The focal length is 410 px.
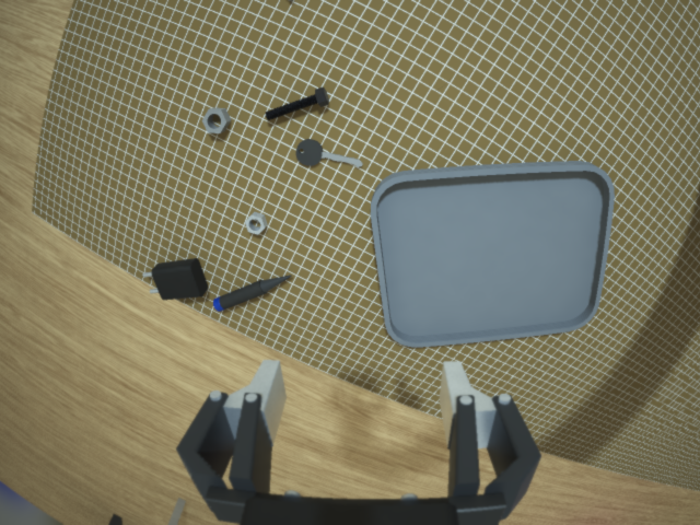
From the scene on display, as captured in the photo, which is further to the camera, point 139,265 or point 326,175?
point 139,265

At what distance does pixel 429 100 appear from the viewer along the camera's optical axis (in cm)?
28.5

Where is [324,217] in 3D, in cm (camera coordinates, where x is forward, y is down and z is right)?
(33.9, -3.8, -2.2)

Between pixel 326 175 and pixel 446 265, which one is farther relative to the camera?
pixel 446 265

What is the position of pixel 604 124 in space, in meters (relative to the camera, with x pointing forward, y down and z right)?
(0.272, -0.114, 0.205)

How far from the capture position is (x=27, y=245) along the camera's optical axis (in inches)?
47.95

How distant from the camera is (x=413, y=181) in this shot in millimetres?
313

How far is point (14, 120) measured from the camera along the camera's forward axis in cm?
99.8

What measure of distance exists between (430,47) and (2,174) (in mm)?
1584

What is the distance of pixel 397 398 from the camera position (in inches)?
16.82

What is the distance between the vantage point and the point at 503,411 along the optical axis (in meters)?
0.13

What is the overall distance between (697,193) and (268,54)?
0.40 meters

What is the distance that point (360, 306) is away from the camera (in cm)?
37.6

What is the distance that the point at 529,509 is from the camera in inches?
64.75

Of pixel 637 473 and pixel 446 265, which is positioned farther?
pixel 637 473

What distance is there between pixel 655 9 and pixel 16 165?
1665 mm

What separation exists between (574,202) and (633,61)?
0.440 ft
